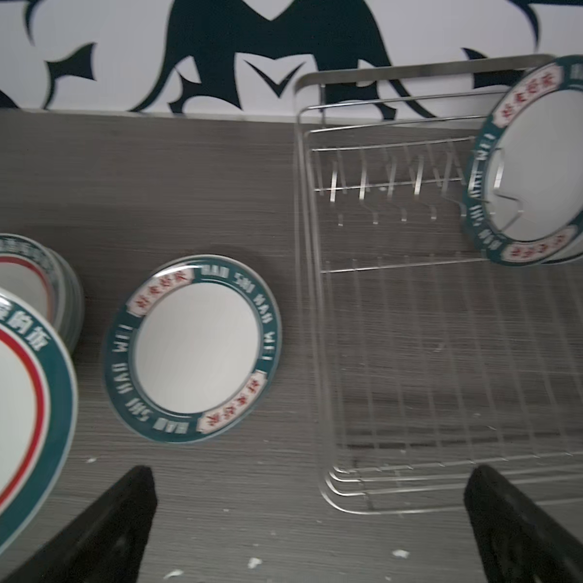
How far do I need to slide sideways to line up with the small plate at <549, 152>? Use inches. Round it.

right by 10 in

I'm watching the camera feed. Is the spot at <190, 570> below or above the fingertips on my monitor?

below

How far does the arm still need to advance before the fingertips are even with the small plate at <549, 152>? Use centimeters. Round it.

approx. 29 cm

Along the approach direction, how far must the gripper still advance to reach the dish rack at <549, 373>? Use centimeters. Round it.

approx. 22 cm

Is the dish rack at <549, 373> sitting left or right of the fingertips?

right

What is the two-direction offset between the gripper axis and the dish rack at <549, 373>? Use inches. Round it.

right by 10 in, then down by 6 in

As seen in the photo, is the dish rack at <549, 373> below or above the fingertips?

above

